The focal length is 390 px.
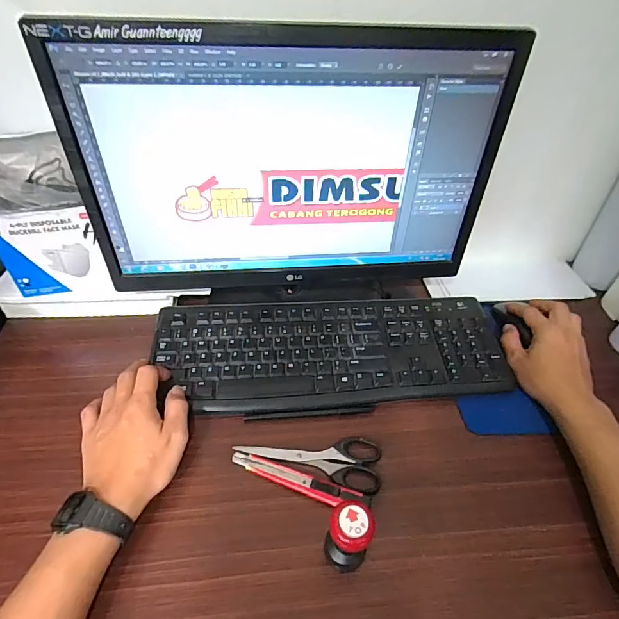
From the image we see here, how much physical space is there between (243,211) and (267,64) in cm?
14.4

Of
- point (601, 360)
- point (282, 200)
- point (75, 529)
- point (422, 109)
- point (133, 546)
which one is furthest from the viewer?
point (601, 360)

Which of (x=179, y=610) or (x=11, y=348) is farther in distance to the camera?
(x=11, y=348)

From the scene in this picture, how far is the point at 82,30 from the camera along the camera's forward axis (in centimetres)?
31.5

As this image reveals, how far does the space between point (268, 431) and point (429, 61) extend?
0.401 m

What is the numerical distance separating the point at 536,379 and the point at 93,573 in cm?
47.8

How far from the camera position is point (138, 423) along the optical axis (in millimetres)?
376

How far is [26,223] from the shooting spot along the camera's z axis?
44.3 centimetres

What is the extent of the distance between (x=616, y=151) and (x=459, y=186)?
0.959ft

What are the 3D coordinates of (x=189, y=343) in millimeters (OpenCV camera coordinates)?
(-149, 43, 491)

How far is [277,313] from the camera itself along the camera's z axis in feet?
1.732

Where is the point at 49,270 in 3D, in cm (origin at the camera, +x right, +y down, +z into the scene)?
(-32.4, -4.9, 49.2)

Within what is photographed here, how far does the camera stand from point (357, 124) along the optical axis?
60.2 cm

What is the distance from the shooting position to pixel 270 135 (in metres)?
0.616

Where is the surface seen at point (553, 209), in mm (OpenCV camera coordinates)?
(401, -164, 648)

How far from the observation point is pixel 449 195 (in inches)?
17.82

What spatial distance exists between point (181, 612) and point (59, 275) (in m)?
0.403

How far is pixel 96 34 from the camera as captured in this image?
1.043ft

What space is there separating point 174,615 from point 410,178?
0.462 metres

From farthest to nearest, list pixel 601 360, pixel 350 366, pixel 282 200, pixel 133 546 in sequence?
pixel 601 360, pixel 350 366, pixel 282 200, pixel 133 546

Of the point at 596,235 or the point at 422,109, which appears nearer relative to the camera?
the point at 422,109

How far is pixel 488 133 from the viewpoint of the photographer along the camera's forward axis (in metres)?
0.410

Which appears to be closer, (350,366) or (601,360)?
(350,366)
